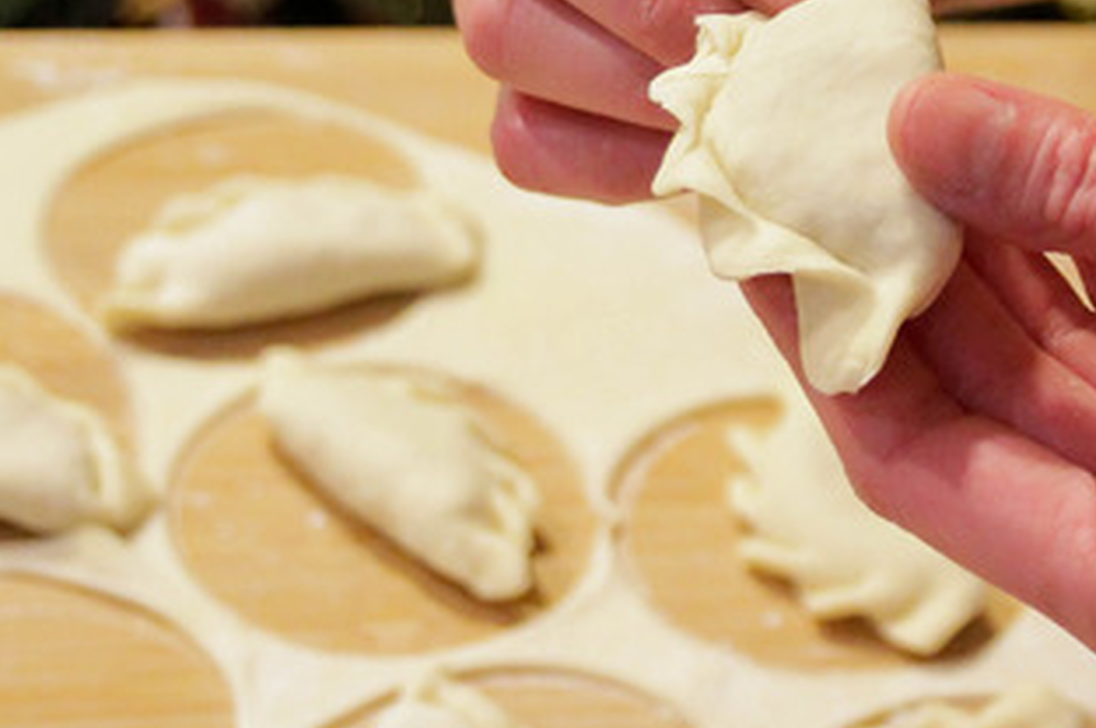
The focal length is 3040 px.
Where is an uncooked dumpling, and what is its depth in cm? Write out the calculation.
Position in the image: (814, 162)
Edges: (786, 12), (856, 390)
Span in pixels = √((856 − 786)² + (390 − 12)²) = 384 px
Real span ≈ 6.2 cm
Depth = focal length × real span / span in pixels = 3040 × 6.2 / 384 = 49.1 cm
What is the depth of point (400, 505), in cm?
59.4
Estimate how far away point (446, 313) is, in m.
0.66
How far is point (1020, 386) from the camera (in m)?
0.49
